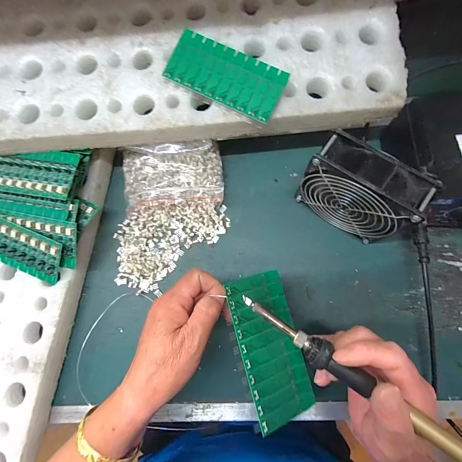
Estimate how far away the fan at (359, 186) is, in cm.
29.3
